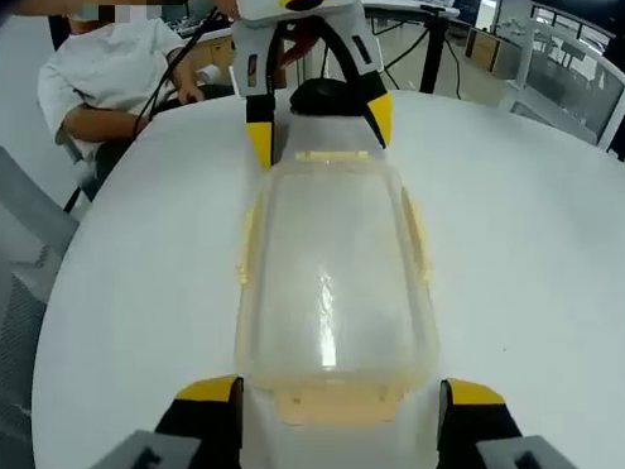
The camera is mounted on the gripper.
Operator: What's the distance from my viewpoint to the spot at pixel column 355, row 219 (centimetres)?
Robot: Approx. 19.5 centimeters.
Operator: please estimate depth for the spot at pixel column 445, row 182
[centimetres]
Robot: Approx. 22.1 centimeters.
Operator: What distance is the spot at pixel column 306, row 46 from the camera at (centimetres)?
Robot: Approx. 19.7 centimeters.
